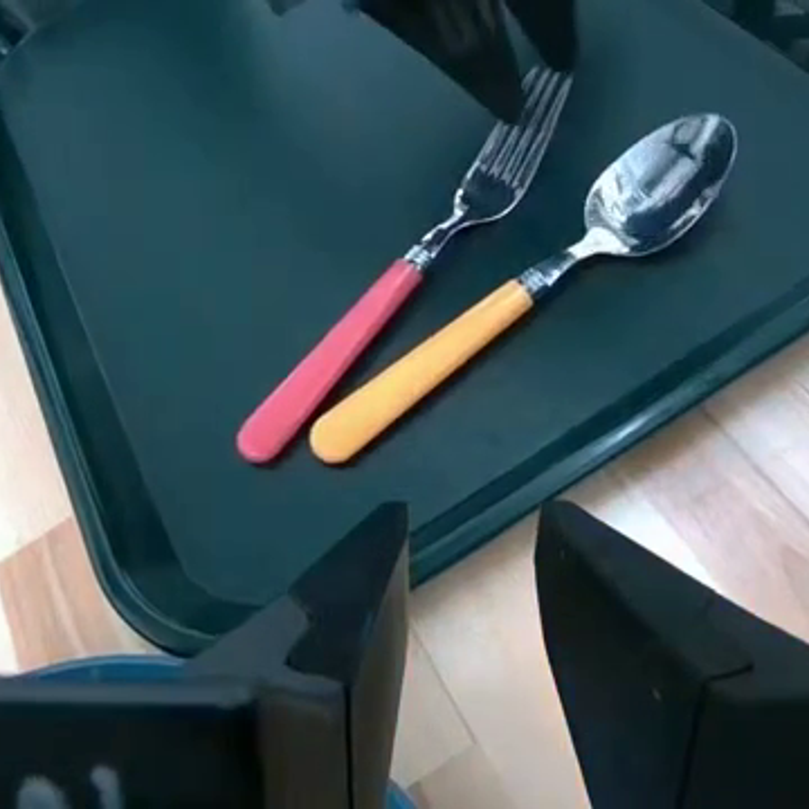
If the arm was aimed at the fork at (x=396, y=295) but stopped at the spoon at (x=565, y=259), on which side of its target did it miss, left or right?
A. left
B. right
B.
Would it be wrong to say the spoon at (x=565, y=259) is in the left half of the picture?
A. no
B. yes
B.
